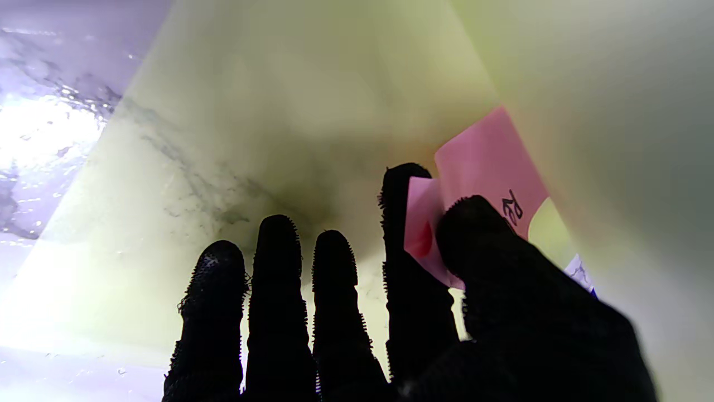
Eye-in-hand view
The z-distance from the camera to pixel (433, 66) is 15 centimetres.
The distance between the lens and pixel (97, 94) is 10 centimetres.
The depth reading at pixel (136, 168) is 11 centimetres.
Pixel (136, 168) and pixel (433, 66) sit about 14 centimetres from each other.
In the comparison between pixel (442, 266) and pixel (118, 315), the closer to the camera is pixel (442, 266).
